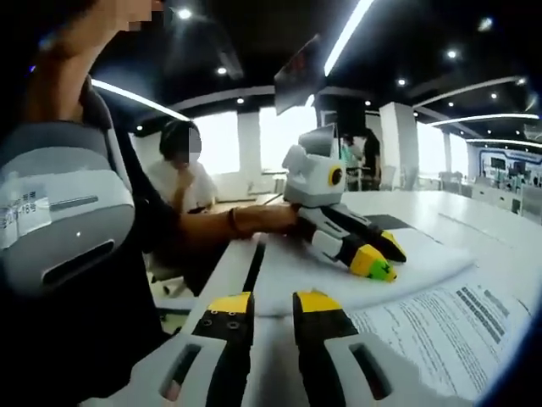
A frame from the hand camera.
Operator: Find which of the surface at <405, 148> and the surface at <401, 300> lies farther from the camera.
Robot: the surface at <405, 148>
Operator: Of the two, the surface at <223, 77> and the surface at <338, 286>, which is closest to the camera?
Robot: the surface at <338, 286>
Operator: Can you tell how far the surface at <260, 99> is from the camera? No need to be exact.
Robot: 4.1 meters
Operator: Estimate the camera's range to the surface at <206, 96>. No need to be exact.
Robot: 3.4 meters
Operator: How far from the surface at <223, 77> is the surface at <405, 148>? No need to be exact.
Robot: 4.4 meters
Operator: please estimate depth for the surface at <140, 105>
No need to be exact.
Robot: 2.9 meters
